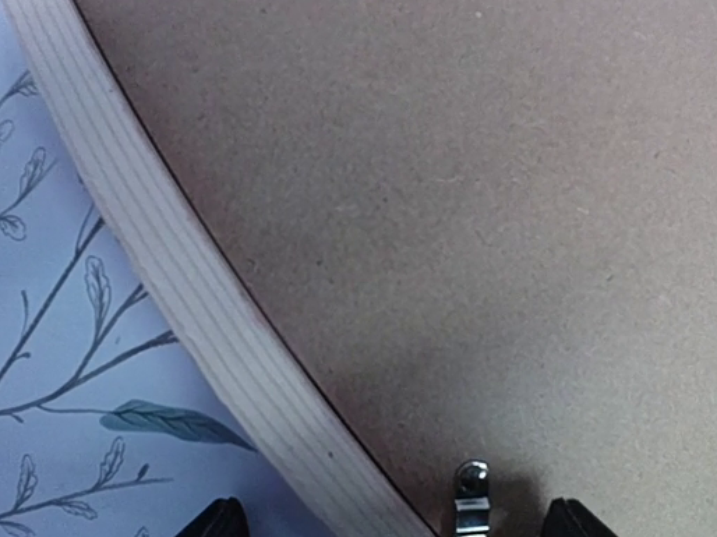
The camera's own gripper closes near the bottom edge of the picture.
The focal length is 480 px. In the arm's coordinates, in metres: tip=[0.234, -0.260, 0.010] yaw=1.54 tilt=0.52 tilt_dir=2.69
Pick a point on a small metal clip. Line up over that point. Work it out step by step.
Small metal clip: at (473, 501)
Where the gripper would land: (396, 526)
Error right in the image ≈ 0.017 m
Error up in the image ≈ 0.005 m
Image right, in the arm's axes = (cos(yaw), sin(yaw)) = (cos(1.54), sin(1.54)) = (0.031, 1.000)
Image up, in the arm's axes = (-sin(yaw), cos(yaw)) = (-1.000, 0.031)
Move = error right × image right + error up × image up = 0.017 × (0.031, 1.000) + 0.005 × (-1.000, 0.031) = (-0.004, 0.017) m
Goal = tip + move = (0.234, -0.260) + (-0.004, 0.017) = (0.230, -0.243) m
Length of the move = √((-0.004)² + 0.017²) = 0.017 m
Lined up already (within 0.02 m)? 0.017 < 0.02, so yes
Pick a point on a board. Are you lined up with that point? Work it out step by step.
Board: at (509, 211)
Where the gripper would land: (396, 526)
Error right in the image ≈ 0.026 m
Error up in the image ≈ 0.069 m
Image right, in the arm's axes = (cos(yaw), sin(yaw)) = (cos(1.54), sin(1.54)) = (0.031, 1.000)
Image up, in the arm's axes = (-sin(yaw), cos(yaw)) = (-1.000, 0.031)
Move = error right × image right + error up × image up = 0.026 × (0.031, 1.000) + 0.069 × (-1.000, 0.031) = (-0.068, 0.028) m
Goal = tip + move = (0.234, -0.260) + (-0.068, 0.028) = (0.166, -0.232) m
Length of the move = √((-0.068)² + 0.028²) = 0.074 m
Lined up (within 0.02 m)? 0.074 ≥ 0.02, so no
